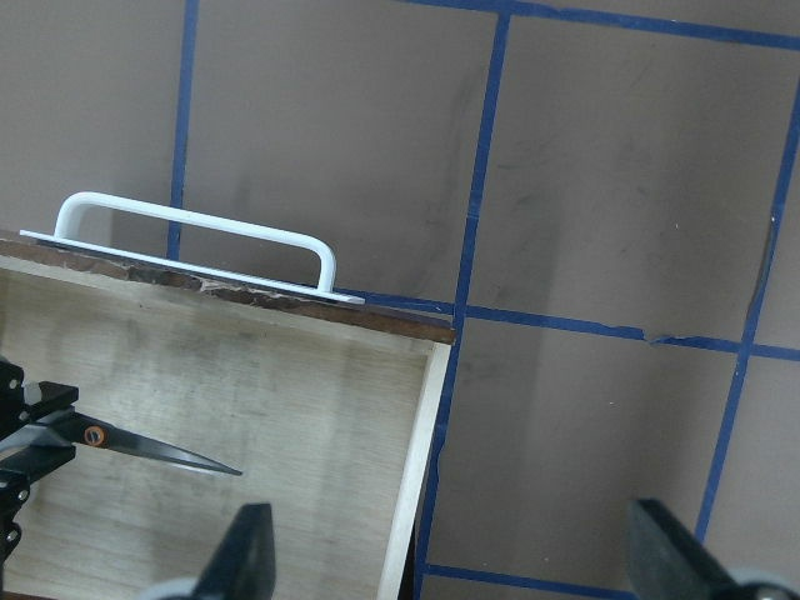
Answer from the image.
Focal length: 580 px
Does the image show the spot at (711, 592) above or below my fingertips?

Below.

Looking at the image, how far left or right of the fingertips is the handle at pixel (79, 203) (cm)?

Left by 20 cm.

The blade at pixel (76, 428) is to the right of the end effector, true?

No.

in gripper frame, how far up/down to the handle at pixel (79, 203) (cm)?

Up by 10 cm.

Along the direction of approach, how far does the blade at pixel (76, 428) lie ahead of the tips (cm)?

15 cm.

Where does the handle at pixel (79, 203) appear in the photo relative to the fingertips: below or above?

Above.

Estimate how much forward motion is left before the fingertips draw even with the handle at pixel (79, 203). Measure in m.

0.19 m.

